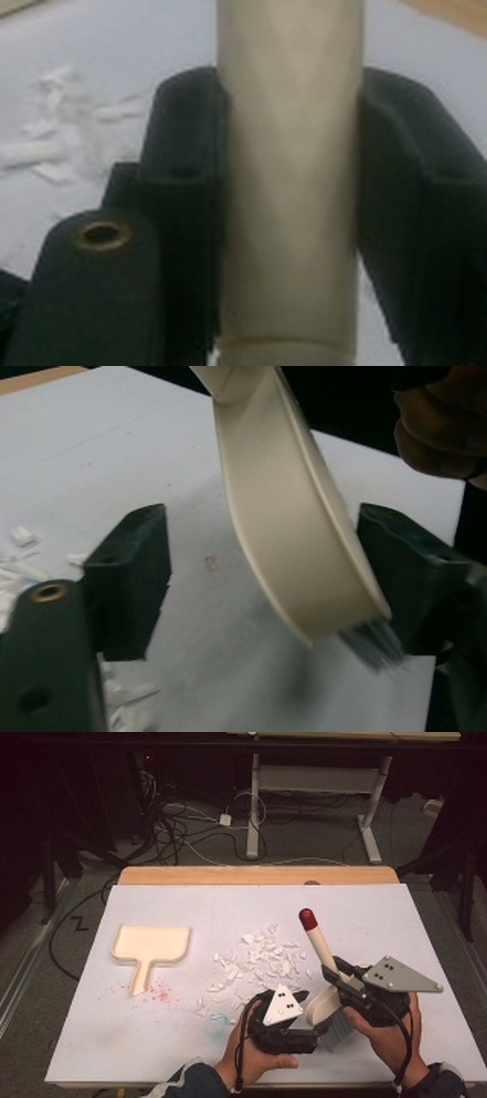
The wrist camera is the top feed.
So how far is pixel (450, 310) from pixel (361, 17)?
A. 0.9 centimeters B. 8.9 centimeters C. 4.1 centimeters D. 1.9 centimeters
C
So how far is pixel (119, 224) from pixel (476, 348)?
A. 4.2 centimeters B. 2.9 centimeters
A
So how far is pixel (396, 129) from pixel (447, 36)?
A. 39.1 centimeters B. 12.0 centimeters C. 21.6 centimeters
A
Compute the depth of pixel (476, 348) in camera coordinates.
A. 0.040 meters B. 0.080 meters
B
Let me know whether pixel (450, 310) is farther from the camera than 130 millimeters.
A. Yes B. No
B
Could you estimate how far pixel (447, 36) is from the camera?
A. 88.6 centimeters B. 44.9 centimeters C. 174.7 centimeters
B
